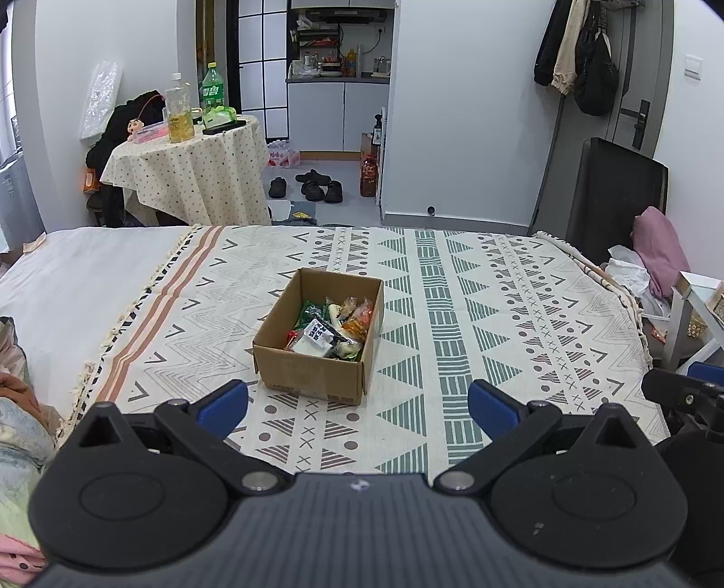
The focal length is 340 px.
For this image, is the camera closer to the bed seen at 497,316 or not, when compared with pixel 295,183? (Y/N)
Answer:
Y
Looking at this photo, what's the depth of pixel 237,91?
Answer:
~2.700 m
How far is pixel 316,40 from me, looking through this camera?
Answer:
~2.337 m
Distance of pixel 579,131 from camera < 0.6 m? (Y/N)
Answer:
N
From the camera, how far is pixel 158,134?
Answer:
~0.885 m
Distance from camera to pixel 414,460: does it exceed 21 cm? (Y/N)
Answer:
Y
